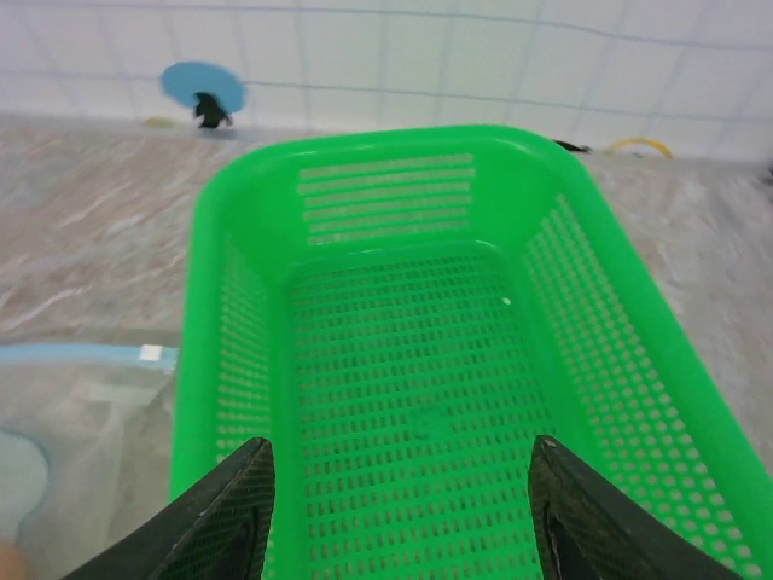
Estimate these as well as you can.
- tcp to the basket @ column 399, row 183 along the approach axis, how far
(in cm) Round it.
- around 29cm
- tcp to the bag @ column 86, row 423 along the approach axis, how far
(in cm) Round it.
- around 17cm
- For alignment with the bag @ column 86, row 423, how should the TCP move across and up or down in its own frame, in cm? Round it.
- 21cm left, 15cm down
